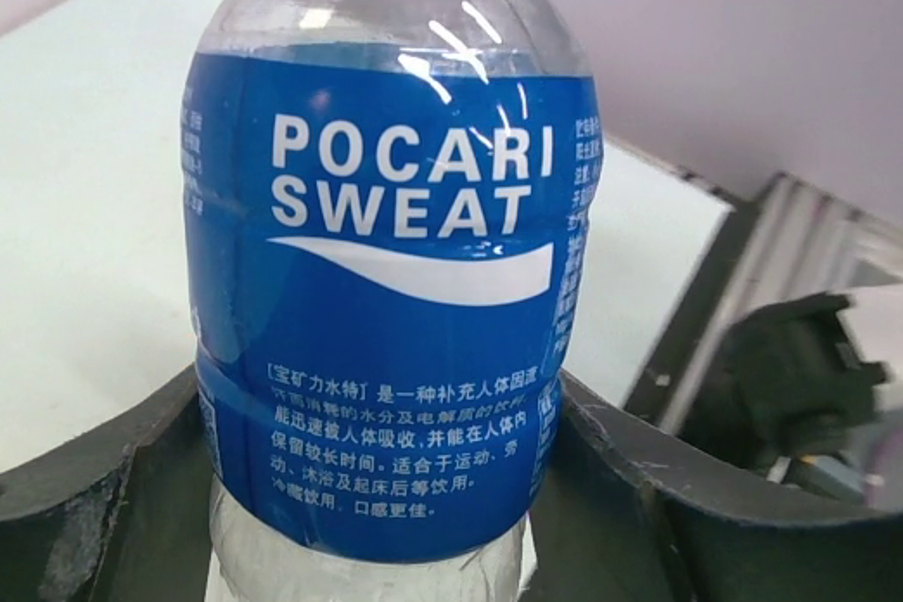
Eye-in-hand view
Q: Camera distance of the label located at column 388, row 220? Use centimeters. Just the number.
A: 8.1
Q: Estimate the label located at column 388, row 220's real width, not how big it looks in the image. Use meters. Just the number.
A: 0.056
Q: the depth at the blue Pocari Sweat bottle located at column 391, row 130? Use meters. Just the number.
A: 0.077
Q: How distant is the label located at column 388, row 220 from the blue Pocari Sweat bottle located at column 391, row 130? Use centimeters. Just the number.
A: 1.1
